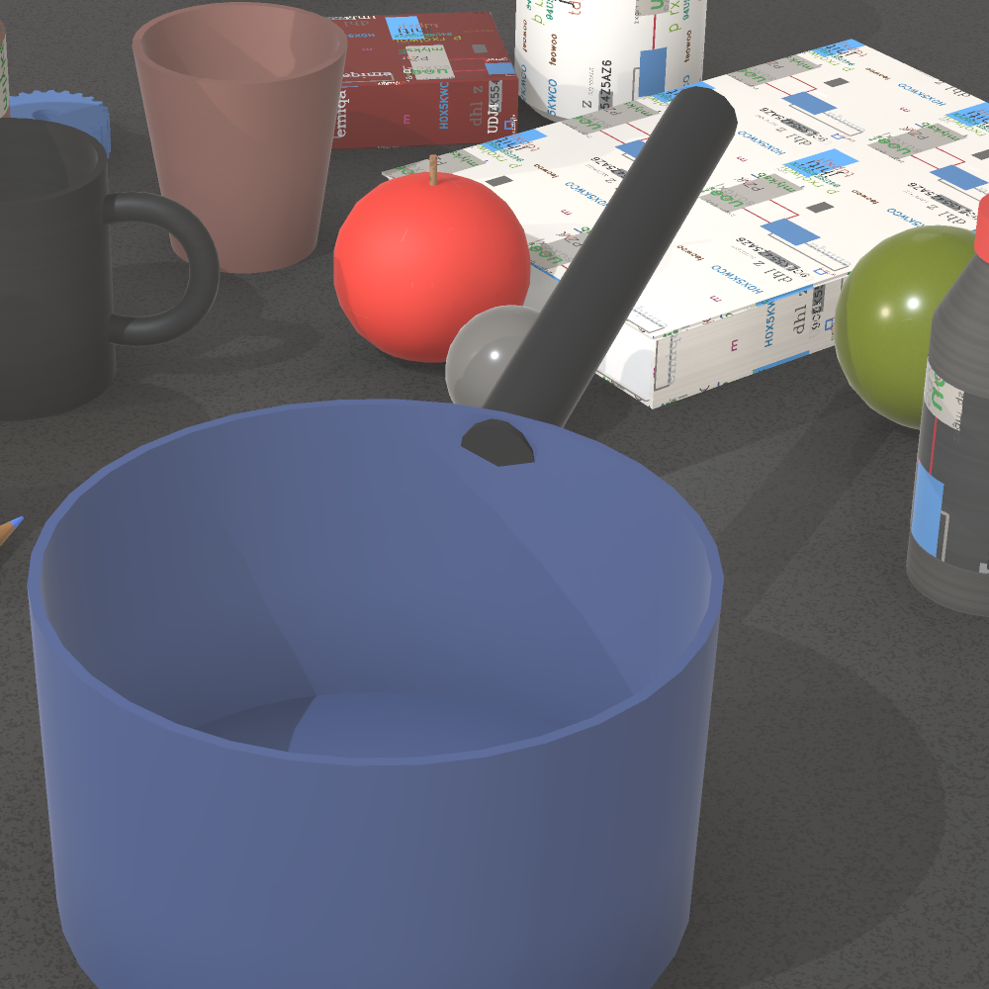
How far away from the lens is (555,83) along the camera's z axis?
122.4 centimetres

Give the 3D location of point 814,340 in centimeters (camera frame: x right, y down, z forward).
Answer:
(10.9, -5.3, 107.3)

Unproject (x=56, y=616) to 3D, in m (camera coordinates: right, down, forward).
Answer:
(-0.110, 0.031, 0.787)

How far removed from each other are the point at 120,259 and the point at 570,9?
209mm

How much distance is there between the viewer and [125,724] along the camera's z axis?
2.346 feet

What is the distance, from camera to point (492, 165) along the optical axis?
1.139 meters

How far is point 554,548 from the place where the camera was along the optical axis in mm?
844

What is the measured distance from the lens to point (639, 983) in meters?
0.773

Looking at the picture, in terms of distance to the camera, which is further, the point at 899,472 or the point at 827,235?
the point at 827,235

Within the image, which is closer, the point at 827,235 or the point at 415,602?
the point at 415,602

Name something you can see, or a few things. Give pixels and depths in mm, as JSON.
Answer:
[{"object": "cup", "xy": [243, 128], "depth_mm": 1080}, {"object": "pot", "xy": [392, 649], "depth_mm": 876}]

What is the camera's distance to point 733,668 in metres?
0.905

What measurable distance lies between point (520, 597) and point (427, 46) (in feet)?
1.404

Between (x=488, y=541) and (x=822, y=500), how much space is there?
171 mm

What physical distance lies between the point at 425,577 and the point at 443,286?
18.4 cm

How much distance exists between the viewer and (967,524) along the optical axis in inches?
36.18

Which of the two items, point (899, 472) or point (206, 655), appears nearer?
point (206, 655)

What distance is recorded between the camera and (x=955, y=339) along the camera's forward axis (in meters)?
0.898
